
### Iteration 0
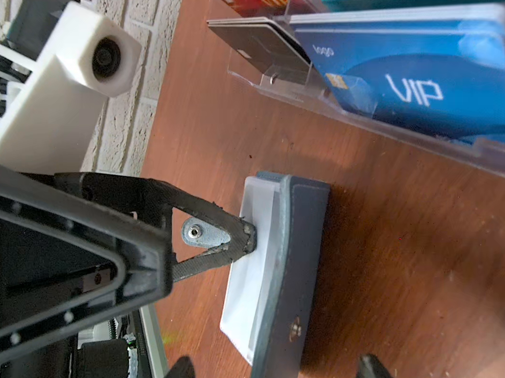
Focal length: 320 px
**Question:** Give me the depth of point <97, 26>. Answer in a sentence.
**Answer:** As far as I can tell, point <97, 26> is 15.1 cm from the camera.

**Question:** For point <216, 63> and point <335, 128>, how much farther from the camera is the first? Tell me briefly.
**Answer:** The range offset of point <216, 63> beyond point <335, 128> is 16.4 cm.


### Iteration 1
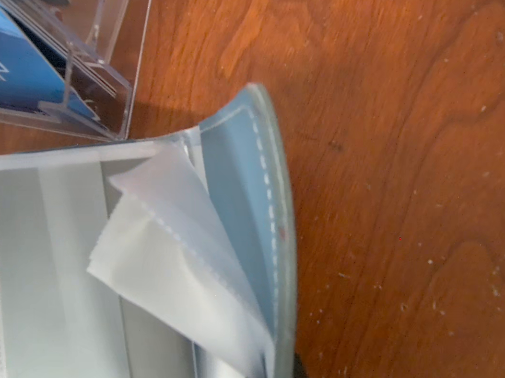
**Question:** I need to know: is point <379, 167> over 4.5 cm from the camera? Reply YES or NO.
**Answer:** YES

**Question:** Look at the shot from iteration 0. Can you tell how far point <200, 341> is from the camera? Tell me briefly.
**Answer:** Point <200, 341> is at a depth of 29.6 cm.

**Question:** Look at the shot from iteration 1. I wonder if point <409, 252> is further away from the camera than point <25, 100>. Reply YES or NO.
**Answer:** NO


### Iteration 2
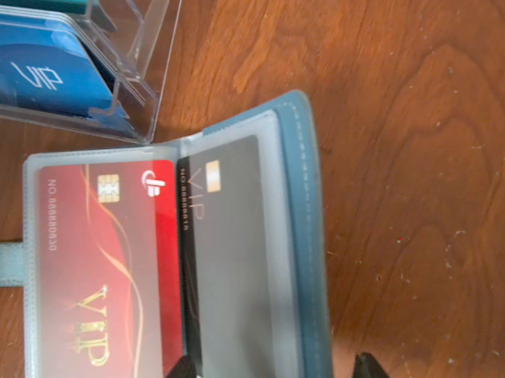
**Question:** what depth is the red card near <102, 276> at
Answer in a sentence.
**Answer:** In this image, the depth of the red card near <102, 276> is roughly 13.4 cm.


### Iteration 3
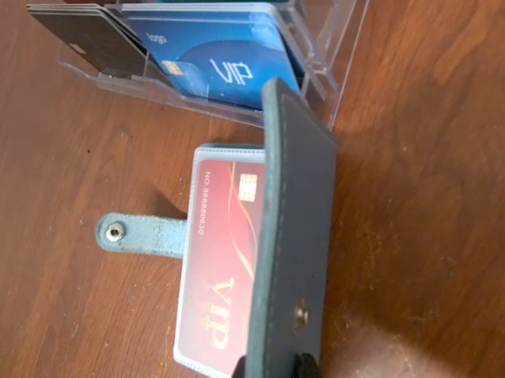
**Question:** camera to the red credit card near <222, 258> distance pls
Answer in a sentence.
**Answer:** The red credit card near <222, 258> sits 14.3 cm from the camera.

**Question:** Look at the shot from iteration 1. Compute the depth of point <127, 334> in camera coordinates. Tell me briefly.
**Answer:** From the lens, point <127, 334> is about 10.9 cm away.

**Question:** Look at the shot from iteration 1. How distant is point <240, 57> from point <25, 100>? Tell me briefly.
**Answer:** The estimated distance from point <240, 57> to point <25, 100> is 8.5 cm.

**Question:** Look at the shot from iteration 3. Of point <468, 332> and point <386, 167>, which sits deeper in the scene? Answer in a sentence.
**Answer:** Checking point <468, 332> against point <386, 167>, the farther from the camera turns out to be point <386, 167>.

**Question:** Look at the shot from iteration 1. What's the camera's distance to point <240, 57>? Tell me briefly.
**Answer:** The depth of point <240, 57> is 12.7 cm.

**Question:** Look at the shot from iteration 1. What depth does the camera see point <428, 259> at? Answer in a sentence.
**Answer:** From where the picture was taken, point <428, 259> is about 10.6 cm away.

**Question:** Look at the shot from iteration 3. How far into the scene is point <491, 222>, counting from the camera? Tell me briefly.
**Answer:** Looking through the camera, point <491, 222> is about 10.8 cm away.

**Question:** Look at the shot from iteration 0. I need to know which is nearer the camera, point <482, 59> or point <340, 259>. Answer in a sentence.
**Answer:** Comparing how far point <482, 59> and point <340, 259> are from the camera, the nearer is point <482, 59>.

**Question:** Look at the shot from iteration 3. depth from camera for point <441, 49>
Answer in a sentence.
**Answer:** From where the picture was taken, point <441, 49> is about 12.2 cm away.

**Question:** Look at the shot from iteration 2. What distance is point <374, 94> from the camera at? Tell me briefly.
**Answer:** From the lens, point <374, 94> is about 14.3 cm away.

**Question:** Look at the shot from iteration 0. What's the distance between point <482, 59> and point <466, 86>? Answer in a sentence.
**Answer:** The vector from point <482, 59> to point <466, 86> has a length of 1.1 cm.

